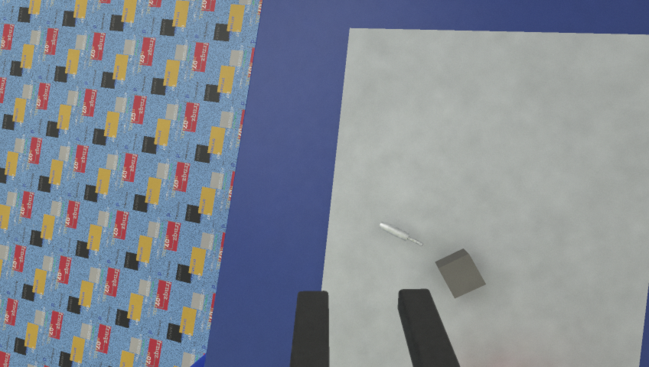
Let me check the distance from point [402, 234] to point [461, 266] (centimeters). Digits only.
7

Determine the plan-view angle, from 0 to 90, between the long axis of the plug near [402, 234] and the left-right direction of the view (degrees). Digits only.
25

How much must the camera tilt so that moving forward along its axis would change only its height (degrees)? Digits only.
12

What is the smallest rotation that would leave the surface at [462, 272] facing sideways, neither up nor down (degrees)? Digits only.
90

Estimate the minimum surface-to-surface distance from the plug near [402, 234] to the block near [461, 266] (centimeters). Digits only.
2

